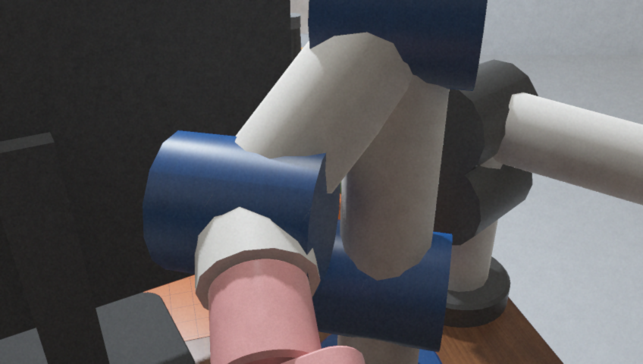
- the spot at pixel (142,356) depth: 62.3 centimeters
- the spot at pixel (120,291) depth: 60.1 centimeters
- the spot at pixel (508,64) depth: 62.0 centimeters
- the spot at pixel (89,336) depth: 57.3 centimeters
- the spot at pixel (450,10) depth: 35.7 centimeters
